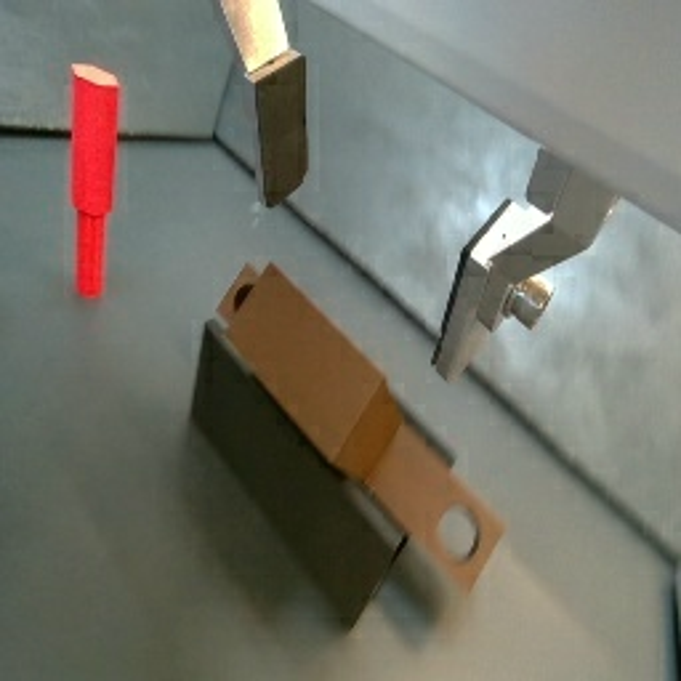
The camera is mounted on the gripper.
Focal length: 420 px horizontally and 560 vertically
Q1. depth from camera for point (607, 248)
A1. Point (607, 248) sits 37.8 cm from the camera.

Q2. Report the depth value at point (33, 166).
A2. Seen from the camera, point (33, 166) lies at a depth of 33.1 cm.

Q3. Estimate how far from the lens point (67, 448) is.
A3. The camera sees point (67, 448) at a depth of 19.1 cm.

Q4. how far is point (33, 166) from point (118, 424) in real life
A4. The vector from point (118, 424) to point (33, 166) has a length of 22.6 cm.

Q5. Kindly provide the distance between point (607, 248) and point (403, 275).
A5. Going straight from point (607, 248) to point (403, 275) covers 18.6 cm.

